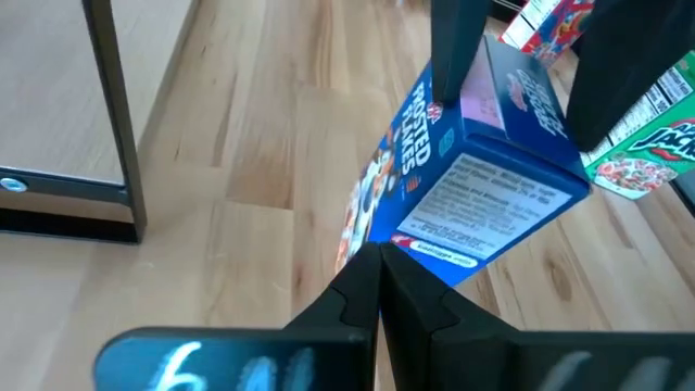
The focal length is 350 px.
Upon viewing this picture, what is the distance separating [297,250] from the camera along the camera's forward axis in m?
0.19

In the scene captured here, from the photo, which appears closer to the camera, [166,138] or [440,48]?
[440,48]

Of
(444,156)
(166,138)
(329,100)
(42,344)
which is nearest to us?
(444,156)

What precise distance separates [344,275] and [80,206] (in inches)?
5.50

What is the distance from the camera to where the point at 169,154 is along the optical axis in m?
0.20

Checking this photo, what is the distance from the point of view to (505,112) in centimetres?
9.8

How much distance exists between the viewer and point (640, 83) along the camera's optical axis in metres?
0.10

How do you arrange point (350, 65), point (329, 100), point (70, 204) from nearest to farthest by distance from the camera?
1. point (70, 204)
2. point (329, 100)
3. point (350, 65)

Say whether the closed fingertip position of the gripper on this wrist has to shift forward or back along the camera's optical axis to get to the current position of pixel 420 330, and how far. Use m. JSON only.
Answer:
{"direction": "back", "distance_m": 0.046}

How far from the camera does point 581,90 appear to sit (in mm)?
105

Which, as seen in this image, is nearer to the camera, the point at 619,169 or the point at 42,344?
the point at 42,344

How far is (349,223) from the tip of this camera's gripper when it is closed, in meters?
0.08

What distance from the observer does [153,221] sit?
0.565ft

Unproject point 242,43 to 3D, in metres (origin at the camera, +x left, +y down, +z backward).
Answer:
(0.083, -0.120, -0.272)

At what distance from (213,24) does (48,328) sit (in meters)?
0.23

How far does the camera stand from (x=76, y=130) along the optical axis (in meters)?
0.14

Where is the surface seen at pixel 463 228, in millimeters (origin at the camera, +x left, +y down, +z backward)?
(-33, 9, -102)

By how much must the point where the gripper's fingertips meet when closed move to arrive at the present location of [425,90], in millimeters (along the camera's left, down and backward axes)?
(-16, -57, -14)

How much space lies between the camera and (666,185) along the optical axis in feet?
1.33

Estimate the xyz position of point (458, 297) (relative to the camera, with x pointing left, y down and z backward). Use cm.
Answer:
(-2.2, 2.0, -7.0)

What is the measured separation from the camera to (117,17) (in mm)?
178

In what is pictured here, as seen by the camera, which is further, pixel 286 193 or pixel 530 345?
pixel 286 193

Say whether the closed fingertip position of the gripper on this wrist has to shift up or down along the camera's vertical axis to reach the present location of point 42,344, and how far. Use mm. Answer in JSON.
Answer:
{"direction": "down", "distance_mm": 36}

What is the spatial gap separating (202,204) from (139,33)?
93mm

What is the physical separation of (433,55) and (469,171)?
3.4 centimetres

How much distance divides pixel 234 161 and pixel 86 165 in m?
0.09

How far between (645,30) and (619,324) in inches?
9.38
